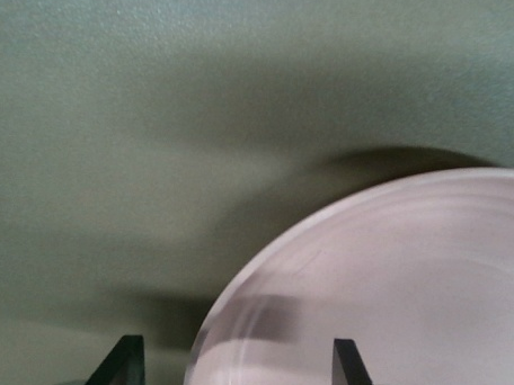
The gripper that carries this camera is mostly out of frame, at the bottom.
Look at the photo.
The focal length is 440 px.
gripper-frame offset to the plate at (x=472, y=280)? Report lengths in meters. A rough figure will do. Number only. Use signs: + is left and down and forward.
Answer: [-0.09, -0.03, 0.01]
